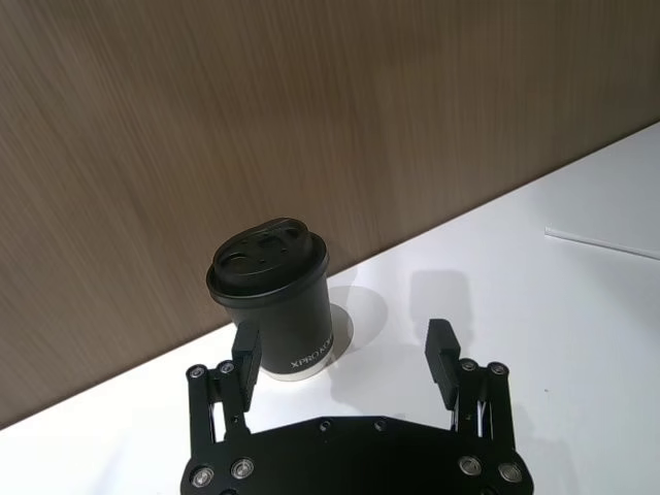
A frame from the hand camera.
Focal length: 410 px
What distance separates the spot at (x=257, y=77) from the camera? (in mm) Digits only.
327
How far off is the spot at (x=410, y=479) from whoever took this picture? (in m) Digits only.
0.104
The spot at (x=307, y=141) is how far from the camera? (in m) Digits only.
0.368
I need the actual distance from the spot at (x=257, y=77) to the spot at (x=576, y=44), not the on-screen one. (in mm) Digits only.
385
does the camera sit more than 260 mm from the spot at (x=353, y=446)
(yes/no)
no
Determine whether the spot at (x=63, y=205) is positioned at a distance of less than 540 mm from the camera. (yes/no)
yes
